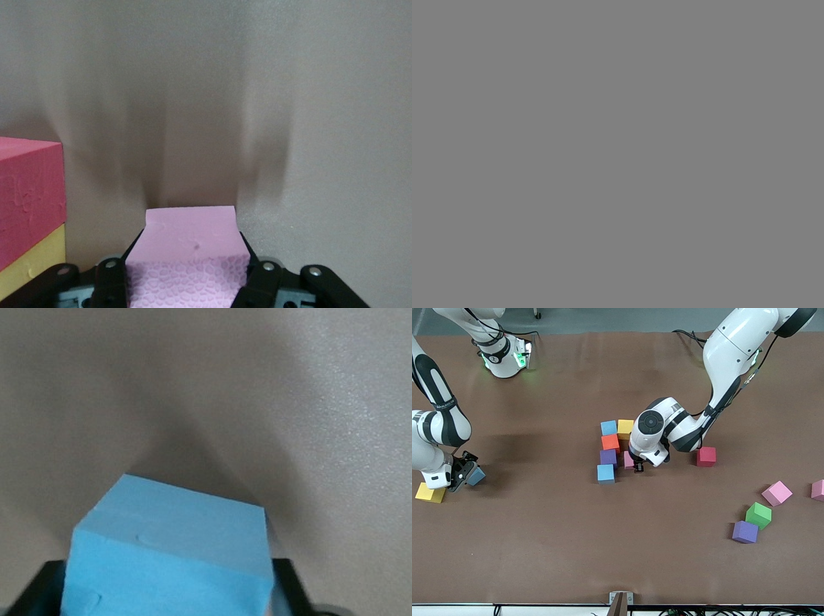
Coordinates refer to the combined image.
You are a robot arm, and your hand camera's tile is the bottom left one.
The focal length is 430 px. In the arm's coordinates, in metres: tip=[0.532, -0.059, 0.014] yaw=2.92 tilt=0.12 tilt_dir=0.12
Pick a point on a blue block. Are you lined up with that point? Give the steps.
Blue block: at (172, 539)
Going straight down, the gripper lands at: (168, 573)
Offset right in the picture: about 0.008 m
Offset up in the picture: about 0.032 m
Picture right, in the arm's axes = (cos(yaw), sin(yaw)) = (cos(2.92), sin(2.92)) = (-0.976, 0.220)
Picture up, in the arm's axes = (-sin(yaw), cos(yaw)) = (-0.220, -0.976)
Move = offset right * picture right + offset up * picture up = 0.008 * (-0.976, 0.220) + 0.032 * (-0.220, -0.976) = (-0.015, -0.029) m
New position = tip + move = (0.532, -0.059) + (-0.015, -0.029) = (0.517, -0.088) m
Length of the move = sqrt((-0.015)^2 + (-0.029)^2) = 0.033 m
Lined up (within 0.02 m)? 0.033 >= 0.02, so no
